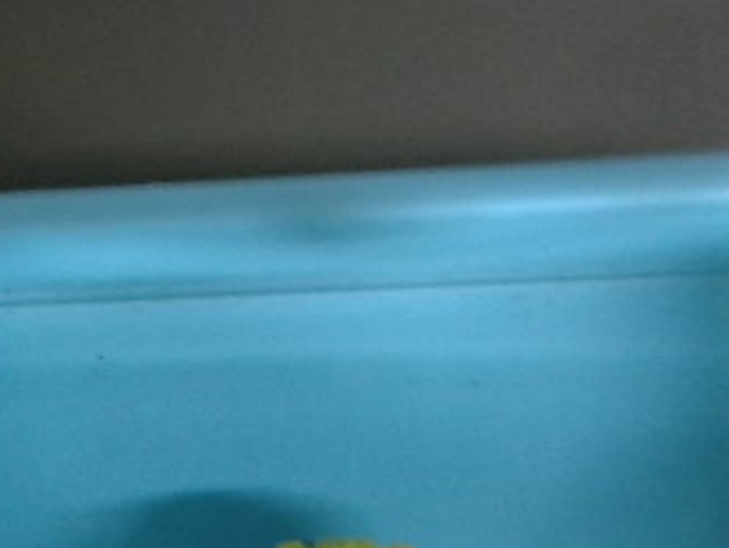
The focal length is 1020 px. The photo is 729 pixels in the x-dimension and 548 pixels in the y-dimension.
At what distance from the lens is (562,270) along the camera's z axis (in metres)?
0.196

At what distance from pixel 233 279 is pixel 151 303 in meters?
0.020

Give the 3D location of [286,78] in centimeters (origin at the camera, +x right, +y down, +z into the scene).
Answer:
(-1.6, -3.9, 20.5)

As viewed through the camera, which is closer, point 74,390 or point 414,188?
point 414,188

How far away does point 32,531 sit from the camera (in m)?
0.201

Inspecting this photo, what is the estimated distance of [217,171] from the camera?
205 millimetres

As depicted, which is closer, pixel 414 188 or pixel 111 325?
pixel 414 188

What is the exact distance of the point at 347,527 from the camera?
201 mm

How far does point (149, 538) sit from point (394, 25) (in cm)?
11.4

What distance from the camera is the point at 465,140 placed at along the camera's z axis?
20.5 centimetres

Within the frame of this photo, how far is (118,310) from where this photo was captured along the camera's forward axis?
0.661 ft

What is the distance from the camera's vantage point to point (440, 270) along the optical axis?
19.5cm

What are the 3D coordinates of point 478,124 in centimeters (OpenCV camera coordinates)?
(2.2, -2.9, 20.5)

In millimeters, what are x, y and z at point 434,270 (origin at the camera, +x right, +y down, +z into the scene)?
(13, -1, 195)

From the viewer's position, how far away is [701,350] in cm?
20.2

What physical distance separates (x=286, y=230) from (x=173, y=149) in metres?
0.092

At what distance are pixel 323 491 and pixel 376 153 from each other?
0.223 feet

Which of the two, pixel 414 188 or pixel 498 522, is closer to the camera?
pixel 414 188

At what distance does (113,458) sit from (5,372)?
0.028 meters

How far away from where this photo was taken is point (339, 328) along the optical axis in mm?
202

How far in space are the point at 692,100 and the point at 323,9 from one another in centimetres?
7.4
